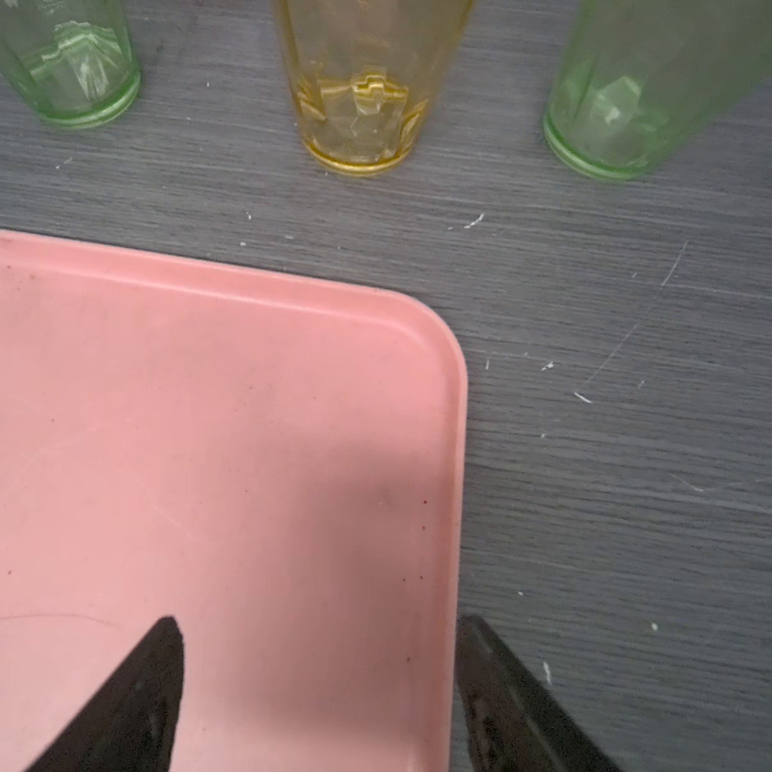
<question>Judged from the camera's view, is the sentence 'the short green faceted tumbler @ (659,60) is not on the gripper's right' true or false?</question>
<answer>false</answer>
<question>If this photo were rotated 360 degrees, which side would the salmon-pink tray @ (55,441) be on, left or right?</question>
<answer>left</answer>
